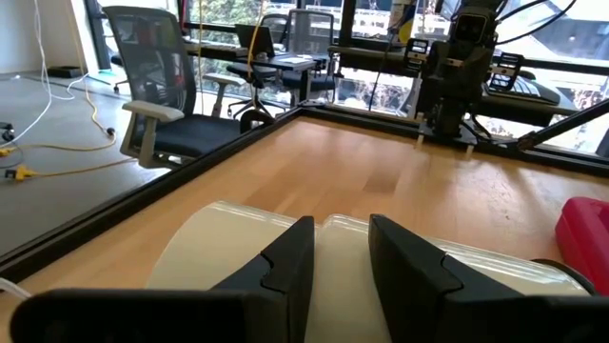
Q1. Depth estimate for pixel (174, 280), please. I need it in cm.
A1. It's roughly 9.9 centimetres from the lens.

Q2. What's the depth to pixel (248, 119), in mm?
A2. It's about 702 millimetres away.

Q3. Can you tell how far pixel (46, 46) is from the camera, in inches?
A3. It's about 142.6 inches away.

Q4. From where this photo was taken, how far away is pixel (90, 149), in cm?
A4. 240.5 centimetres from the camera.

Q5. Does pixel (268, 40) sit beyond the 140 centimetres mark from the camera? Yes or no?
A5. yes

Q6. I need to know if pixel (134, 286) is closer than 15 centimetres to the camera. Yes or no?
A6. no

